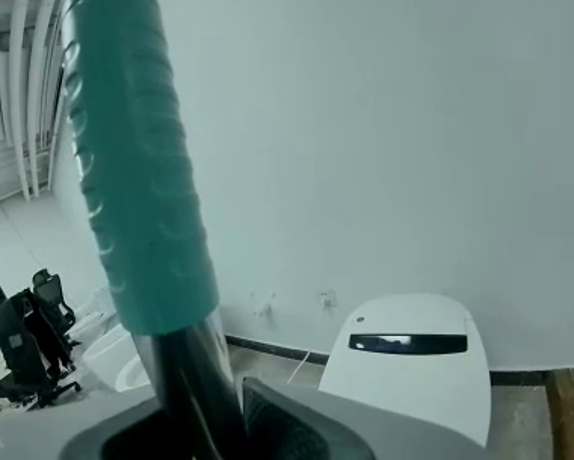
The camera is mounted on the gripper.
Point (82,268) appears at a camera distance of 2.60 m.
Point (398,235) appears at a camera distance of 0.72 m.
Point (375,233) appears at a camera distance of 0.75 m.
Point (233,120) appears at a camera distance of 0.82 m.
Point (227,277) appears at a camera distance of 1.17 m.
Point (73,280) appears at a camera distance of 2.45 m.
Measured from the camera, point (334,150) is 0.72 m away.
